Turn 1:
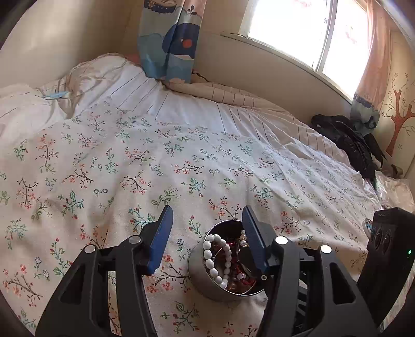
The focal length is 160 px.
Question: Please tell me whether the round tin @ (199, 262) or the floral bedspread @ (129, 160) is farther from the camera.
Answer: the floral bedspread

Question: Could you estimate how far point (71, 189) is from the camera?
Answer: about 17.1 centimeters

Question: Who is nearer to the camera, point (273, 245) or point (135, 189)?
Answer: point (273, 245)

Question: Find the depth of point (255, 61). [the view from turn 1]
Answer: about 81.2 centimeters

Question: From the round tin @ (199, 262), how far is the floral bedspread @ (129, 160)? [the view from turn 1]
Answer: about 23.9 centimeters

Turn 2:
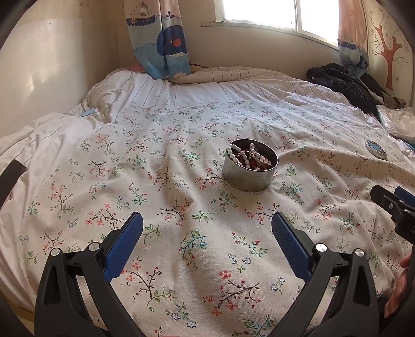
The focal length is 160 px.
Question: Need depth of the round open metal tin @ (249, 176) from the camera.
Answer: about 25.5 centimeters

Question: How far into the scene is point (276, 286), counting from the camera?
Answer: about 12.5 centimeters

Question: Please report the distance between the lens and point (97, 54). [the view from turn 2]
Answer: about 63.7 centimeters

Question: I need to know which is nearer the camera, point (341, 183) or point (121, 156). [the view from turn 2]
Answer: point (341, 183)

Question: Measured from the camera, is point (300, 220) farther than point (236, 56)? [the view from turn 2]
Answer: no

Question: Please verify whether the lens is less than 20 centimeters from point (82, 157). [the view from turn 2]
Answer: no

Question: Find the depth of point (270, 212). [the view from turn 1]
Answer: about 26.4 centimeters

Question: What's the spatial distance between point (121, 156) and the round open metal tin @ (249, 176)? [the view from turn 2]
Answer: about 30.3 centimeters

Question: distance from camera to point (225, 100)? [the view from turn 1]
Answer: about 75.8 centimeters

